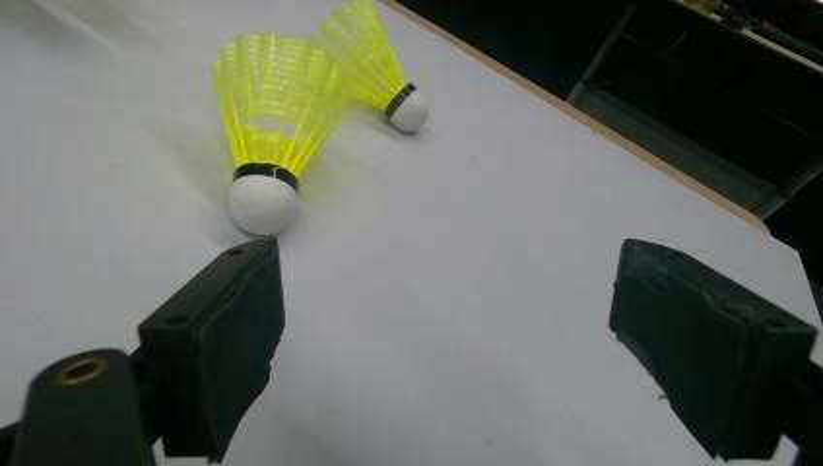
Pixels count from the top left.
- grip width for the yellow shuttlecock at (282, 82): 2 inches
- the yellow shuttlecock at (282, 82) length estimate: 3 inches
- the yellow shuttlecock at (282, 82) depth estimate: 7 inches
